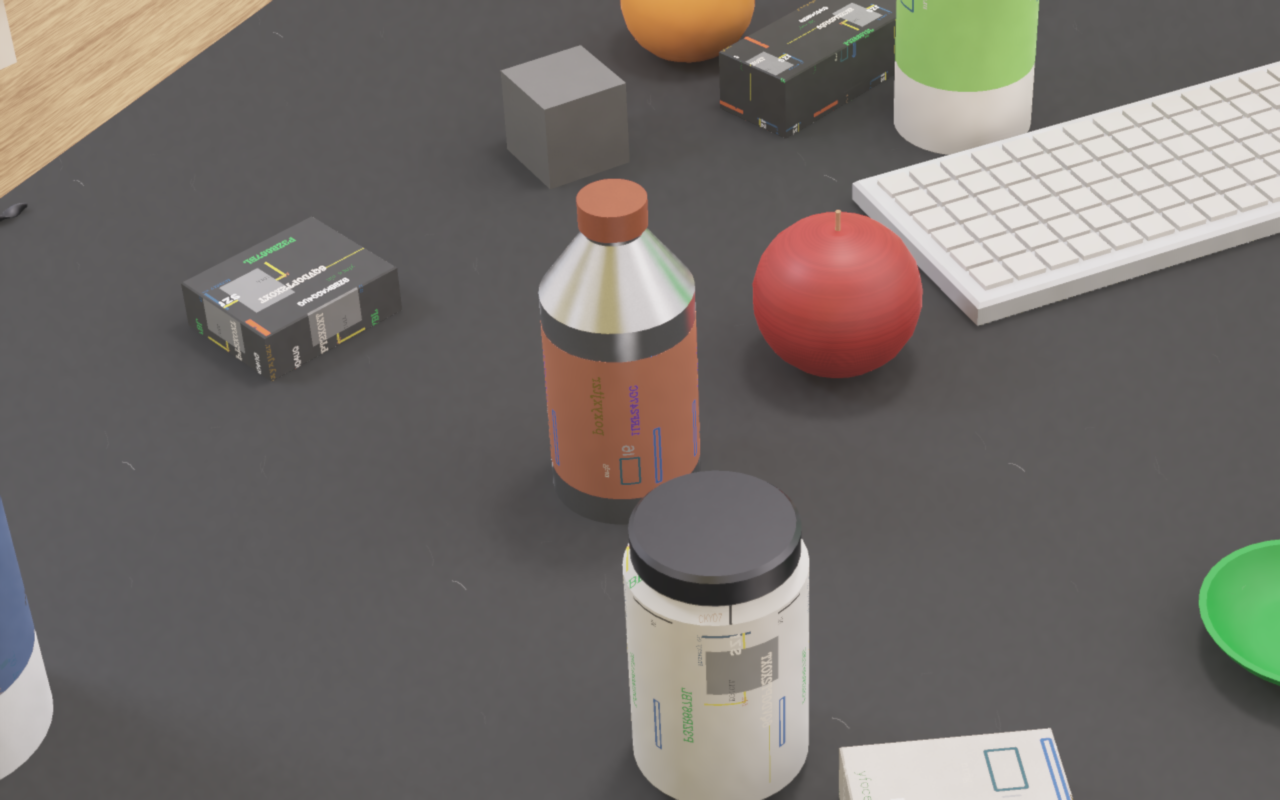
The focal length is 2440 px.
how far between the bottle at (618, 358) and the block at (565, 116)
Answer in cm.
30
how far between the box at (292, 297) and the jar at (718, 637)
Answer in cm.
39
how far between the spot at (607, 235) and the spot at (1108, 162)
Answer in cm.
38
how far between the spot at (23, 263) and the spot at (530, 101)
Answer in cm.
28
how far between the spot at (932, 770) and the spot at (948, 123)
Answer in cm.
49
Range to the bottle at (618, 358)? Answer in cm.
104
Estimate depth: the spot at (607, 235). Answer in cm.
103
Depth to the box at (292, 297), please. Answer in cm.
120
